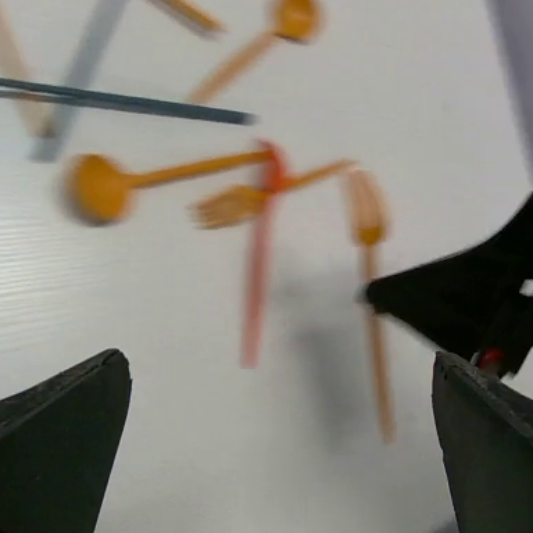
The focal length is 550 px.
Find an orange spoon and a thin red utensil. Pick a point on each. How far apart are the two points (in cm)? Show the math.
Orange spoon: pixel (297, 11), depth ≈ 46.7 cm
Thin red utensil: pixel (275, 168), depth ≈ 42.9 cm
Gap in the image plane ≈ 14.6 cm
Depth gap = 46.7 - 42.9 = 3.8 cm
Distance = sqrt(gap in the image plane^2 + depth gap^2) = sqrt(14.6^2 + 3.8^2) = 15.1 cm
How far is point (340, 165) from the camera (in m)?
0.480
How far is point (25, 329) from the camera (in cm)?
29.7
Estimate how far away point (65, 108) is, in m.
0.329
